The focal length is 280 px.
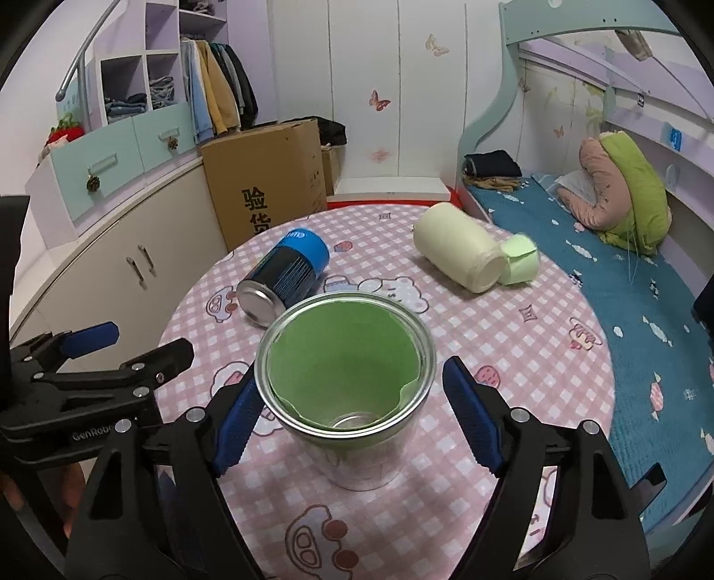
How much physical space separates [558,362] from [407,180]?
5.086 ft

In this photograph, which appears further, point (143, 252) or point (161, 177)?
point (161, 177)

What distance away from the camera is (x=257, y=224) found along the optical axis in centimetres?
113.1

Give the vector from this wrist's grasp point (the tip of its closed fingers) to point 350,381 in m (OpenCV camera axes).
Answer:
(-0.005, 0.015, 0.016)

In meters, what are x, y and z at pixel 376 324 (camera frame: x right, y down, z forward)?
(0.009, 0.017, 0.123)

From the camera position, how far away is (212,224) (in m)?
1.10

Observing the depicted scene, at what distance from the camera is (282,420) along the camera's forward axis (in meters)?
0.08

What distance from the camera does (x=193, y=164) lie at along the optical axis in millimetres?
906

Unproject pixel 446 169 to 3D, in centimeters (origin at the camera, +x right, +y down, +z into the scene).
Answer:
(57.6, -76.4, 159.4)

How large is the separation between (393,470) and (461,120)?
1.78 meters

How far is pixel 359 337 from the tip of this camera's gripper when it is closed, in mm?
12

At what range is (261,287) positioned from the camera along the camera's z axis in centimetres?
25.2

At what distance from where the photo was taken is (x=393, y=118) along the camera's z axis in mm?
1415

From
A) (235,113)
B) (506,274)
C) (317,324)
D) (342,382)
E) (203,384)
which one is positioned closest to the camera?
(317,324)

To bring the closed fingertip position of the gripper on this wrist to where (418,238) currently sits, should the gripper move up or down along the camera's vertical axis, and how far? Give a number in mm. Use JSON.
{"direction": "up", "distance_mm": 99}

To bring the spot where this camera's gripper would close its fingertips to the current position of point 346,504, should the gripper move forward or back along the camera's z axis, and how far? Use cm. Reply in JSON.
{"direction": "forward", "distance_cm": 2.2}

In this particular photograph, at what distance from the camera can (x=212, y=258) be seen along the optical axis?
3.709 feet

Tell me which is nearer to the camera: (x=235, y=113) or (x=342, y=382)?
(x=342, y=382)

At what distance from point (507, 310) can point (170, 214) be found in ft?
3.48

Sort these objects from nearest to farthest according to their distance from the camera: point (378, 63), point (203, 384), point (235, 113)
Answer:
point (203, 384) → point (235, 113) → point (378, 63)

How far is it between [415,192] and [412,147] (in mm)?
360

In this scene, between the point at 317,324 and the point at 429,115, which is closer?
the point at 317,324

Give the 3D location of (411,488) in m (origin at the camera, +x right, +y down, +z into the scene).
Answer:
(0.039, 0.147, 0.158)

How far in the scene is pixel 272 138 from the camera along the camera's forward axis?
34.31 inches

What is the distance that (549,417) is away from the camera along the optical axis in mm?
180

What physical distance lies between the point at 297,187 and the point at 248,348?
881 millimetres

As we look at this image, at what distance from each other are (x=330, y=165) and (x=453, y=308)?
49.11 inches
